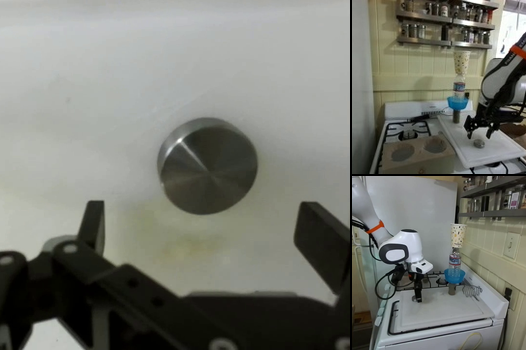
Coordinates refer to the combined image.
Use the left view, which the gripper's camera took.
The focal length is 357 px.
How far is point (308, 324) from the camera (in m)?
0.085
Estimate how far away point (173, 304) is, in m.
0.083
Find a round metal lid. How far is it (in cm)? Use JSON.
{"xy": [207, 164], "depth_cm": 16.5}
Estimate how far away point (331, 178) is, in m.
0.181
